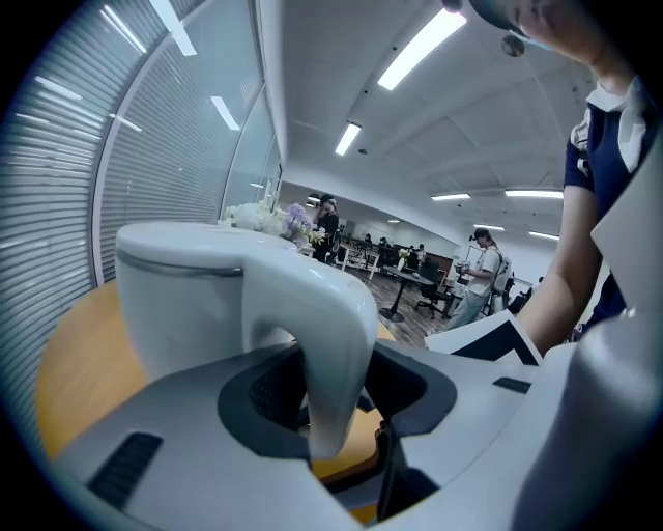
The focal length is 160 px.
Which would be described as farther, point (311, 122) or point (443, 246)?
point (443, 246)

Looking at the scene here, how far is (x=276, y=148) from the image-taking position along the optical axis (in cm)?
224.7

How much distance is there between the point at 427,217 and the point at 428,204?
432mm

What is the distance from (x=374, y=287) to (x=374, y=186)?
2964 millimetres

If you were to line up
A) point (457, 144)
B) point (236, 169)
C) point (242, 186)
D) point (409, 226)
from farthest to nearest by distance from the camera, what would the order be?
point (409, 226) > point (457, 144) > point (242, 186) > point (236, 169)

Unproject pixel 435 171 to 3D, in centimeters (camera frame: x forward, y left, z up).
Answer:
(348.2, -283.5, 258.3)

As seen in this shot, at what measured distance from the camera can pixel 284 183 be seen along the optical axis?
400.1 centimetres

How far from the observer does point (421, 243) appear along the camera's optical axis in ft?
17.074

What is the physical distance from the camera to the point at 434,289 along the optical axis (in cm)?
290.3

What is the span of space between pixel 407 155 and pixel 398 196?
1.371 metres

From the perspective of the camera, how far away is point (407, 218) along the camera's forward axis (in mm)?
4781

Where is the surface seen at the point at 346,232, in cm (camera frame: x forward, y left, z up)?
(493.1, -44.0, 103.7)

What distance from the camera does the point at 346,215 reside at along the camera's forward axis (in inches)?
186.86

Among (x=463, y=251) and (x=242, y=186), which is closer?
(x=242, y=186)

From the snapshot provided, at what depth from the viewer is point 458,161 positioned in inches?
105.72

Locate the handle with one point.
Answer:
(332, 333)

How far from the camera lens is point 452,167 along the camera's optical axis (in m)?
3.008

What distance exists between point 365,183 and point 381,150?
1008 mm
